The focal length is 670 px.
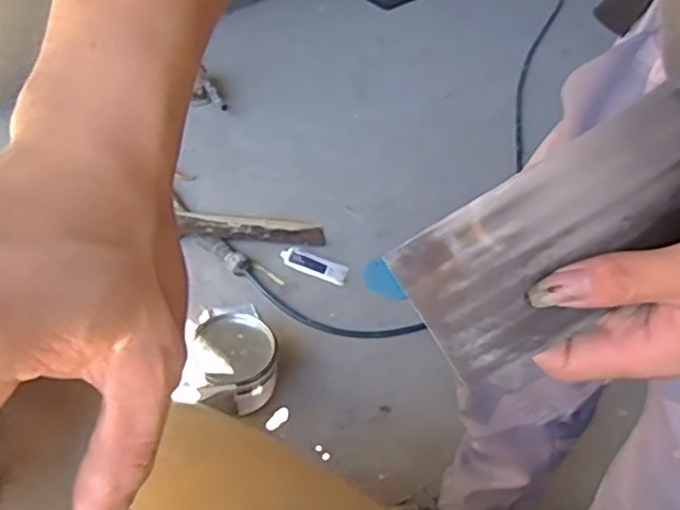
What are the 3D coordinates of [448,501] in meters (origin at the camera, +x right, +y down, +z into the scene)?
(0.146, 0.332, 0.898)

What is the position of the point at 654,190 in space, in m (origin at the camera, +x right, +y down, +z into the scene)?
(0.132, -0.027, 0.286)

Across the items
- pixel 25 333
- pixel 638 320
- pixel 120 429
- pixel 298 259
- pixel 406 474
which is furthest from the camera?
pixel 298 259

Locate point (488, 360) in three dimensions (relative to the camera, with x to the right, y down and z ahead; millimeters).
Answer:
(66, 47, 301)

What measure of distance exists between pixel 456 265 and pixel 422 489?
82.3 centimetres

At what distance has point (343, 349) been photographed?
48.45 inches

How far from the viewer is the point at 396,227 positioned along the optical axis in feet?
4.770

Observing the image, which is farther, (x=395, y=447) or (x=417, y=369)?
(x=417, y=369)

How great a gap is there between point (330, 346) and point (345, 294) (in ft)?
0.409

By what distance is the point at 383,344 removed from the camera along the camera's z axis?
123.4cm

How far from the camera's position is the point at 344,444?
3.571ft

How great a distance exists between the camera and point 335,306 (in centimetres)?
129.4

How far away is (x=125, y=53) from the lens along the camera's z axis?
0.222m

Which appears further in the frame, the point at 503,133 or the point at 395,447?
the point at 503,133

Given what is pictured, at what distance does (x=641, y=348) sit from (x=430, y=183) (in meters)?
1.330

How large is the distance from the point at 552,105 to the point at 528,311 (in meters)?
1.658

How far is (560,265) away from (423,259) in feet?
0.192

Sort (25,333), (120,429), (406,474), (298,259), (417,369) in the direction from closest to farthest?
1. (25,333)
2. (120,429)
3. (406,474)
4. (417,369)
5. (298,259)

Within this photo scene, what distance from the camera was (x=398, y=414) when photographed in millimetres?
1119

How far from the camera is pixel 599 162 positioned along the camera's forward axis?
0.285m

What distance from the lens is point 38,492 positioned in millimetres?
202

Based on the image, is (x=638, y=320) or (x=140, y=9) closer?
(x=140, y=9)

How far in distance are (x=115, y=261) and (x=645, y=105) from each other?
0.222m
